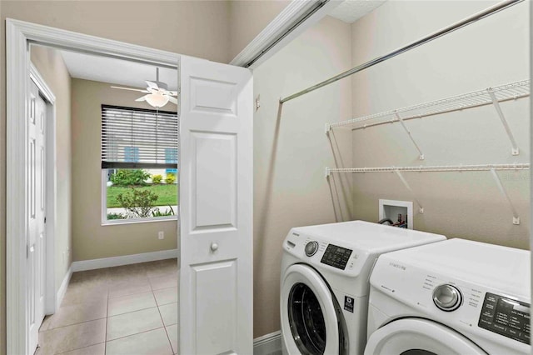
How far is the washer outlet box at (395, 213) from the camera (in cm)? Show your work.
Endpoints: (378, 214), (413, 214)
Physical span ≈ 27.3 cm
Apparent span = 413 − 378 = 35 px
Focal length ≈ 280 px
Depth = focal length × physical span / apparent span = 280 × 27.3 / 35 = 218.4 cm
